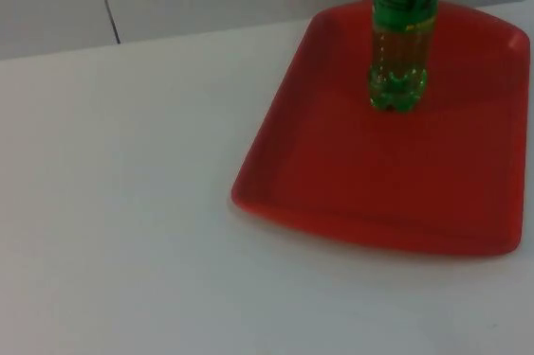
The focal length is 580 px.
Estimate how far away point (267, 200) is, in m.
0.53
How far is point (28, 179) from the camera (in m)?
0.57
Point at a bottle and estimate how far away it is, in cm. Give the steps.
Position in the image: (403, 23)
Edges: (373, 53), (427, 56)
Size in pixels = sqrt((427 - 373)^2 + (56 - 53)^2) = 54 px
True size ≈ 5.2 cm
Distance from the camera = focal length * true size / size in pixels = 580 * 5.2 / 54 = 55.9 cm
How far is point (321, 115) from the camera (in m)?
0.61
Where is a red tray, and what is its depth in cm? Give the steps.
Position in the image: (426, 180)
Edges: (267, 116), (525, 133)
Size in pixels = sqrt((525 - 267)^2 + (133 - 116)^2) = 259 px
True size ≈ 25.5 cm
Distance from the camera = focal length * true size / size in pixels = 580 * 25.5 / 259 = 57.1 cm
